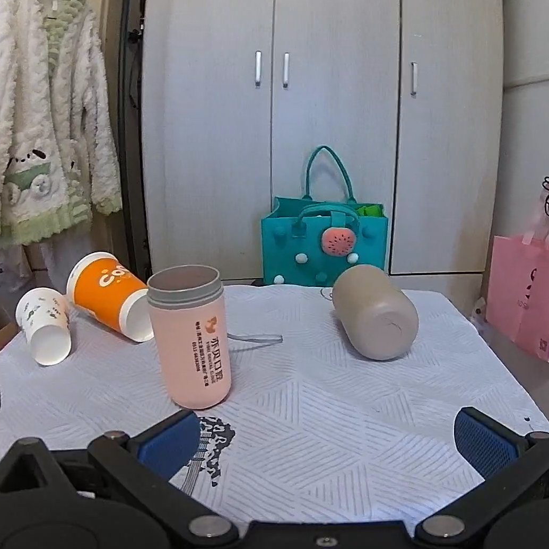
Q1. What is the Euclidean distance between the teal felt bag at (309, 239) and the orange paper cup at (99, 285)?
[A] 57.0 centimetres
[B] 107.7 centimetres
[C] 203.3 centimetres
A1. A

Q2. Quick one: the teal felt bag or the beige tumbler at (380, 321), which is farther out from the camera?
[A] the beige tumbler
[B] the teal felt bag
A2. B

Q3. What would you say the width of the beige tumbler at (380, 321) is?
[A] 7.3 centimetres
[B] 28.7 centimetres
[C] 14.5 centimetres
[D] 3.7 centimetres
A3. A

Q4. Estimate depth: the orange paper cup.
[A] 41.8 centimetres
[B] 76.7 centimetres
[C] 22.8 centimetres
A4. A

